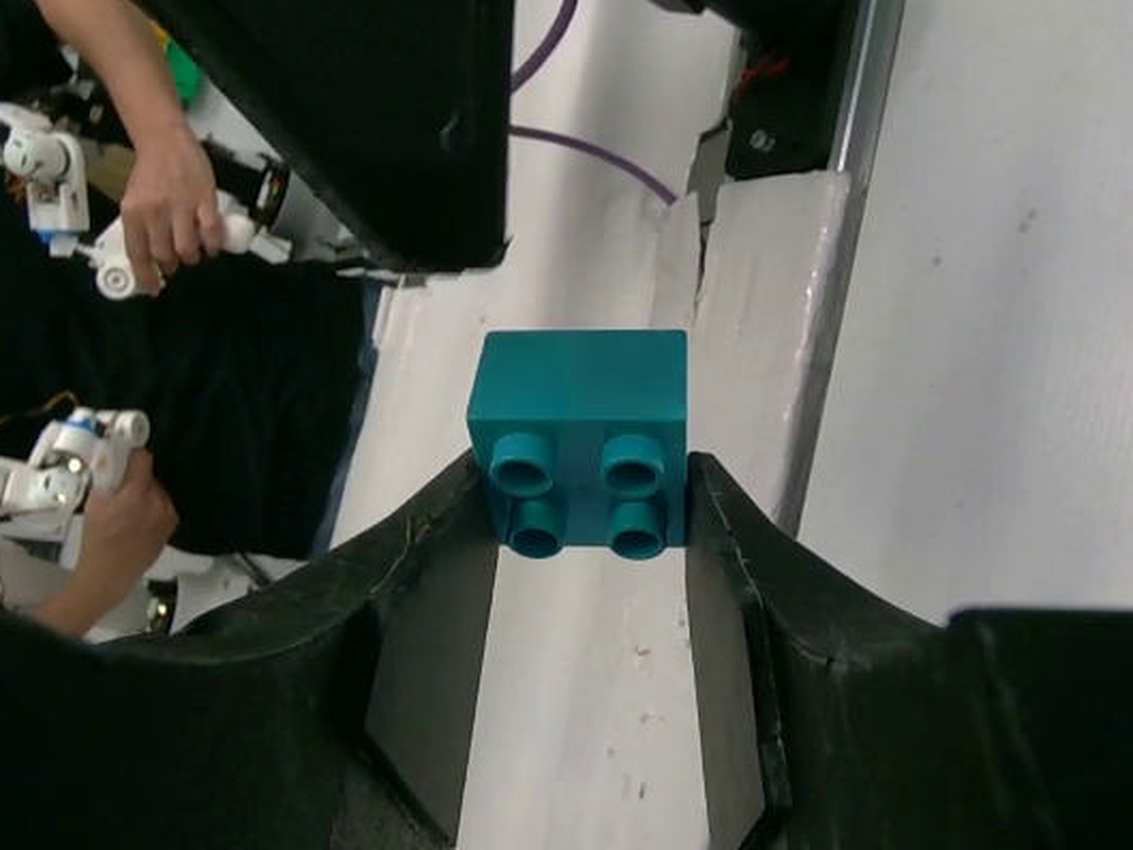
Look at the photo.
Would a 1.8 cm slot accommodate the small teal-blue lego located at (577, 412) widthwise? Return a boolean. False
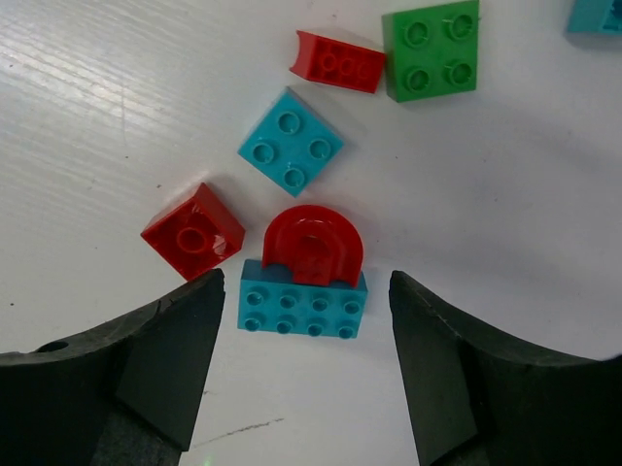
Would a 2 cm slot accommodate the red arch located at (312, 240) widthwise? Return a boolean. False
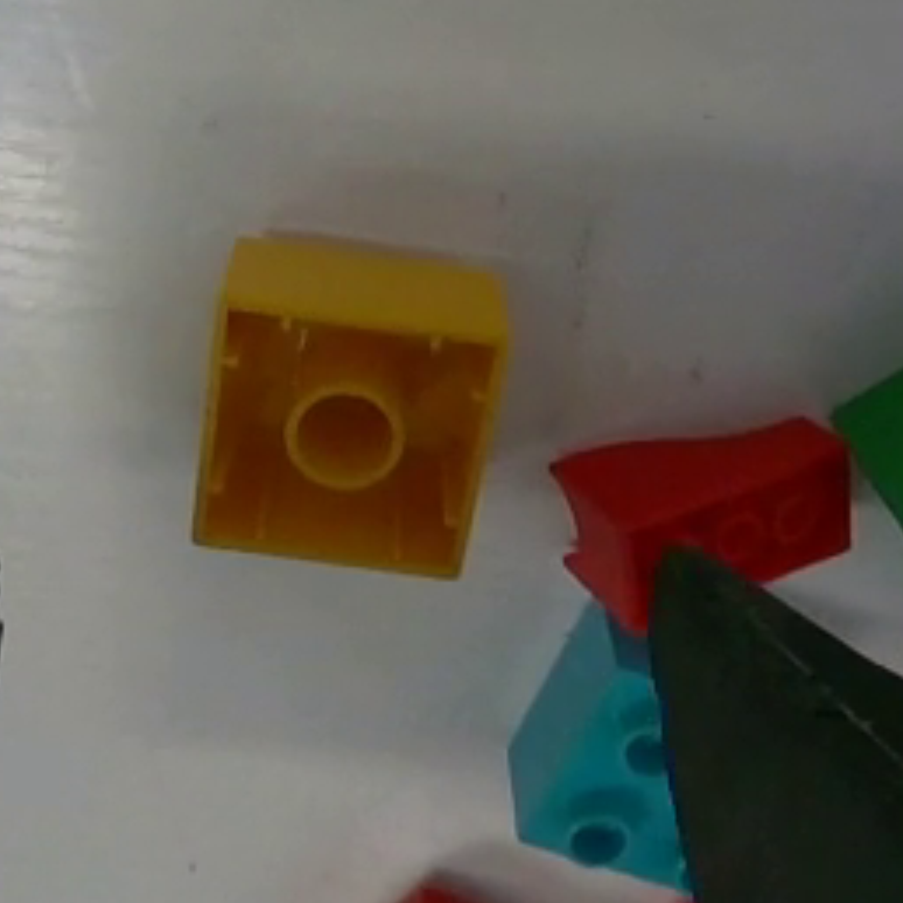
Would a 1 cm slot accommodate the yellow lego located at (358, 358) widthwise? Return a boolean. False
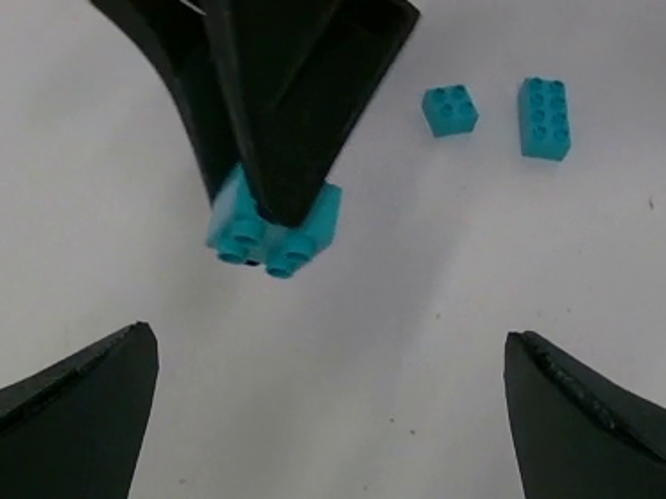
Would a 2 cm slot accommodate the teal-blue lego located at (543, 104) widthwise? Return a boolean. False
